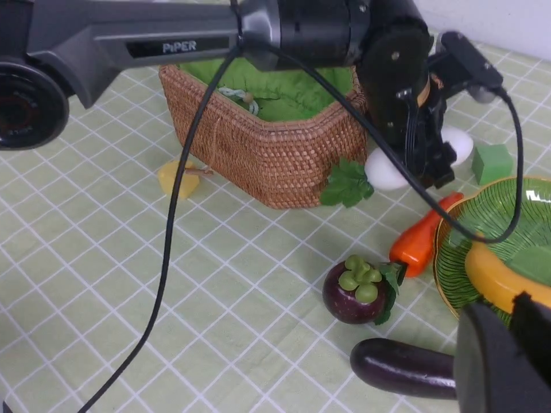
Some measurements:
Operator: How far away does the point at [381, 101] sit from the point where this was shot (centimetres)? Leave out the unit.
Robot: 42.7
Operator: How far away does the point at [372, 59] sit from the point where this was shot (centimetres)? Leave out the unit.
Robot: 38.0
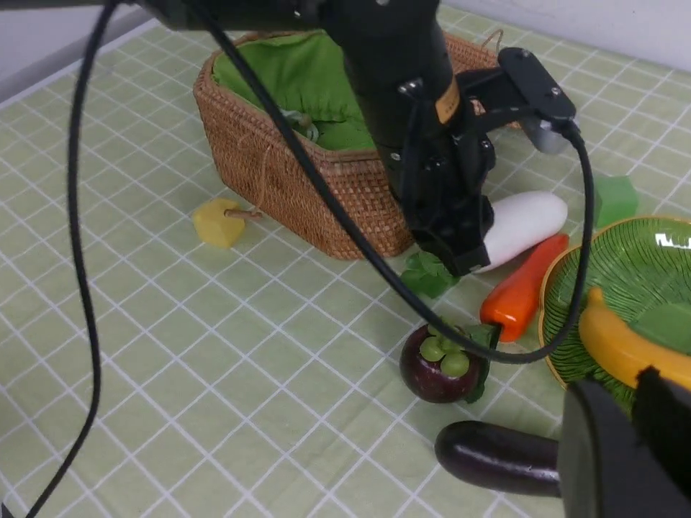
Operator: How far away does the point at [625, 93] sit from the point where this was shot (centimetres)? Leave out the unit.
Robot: 77.8
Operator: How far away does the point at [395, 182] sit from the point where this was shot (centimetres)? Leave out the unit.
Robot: 40.9
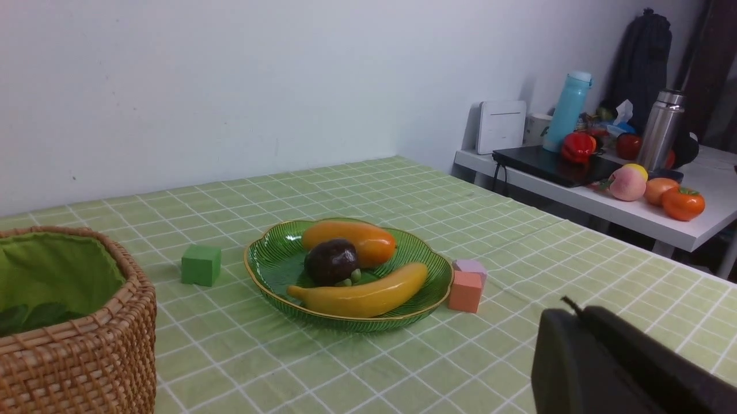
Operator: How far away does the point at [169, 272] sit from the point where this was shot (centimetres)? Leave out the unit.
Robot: 61.2
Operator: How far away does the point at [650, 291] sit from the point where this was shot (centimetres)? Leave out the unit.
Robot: 76.0
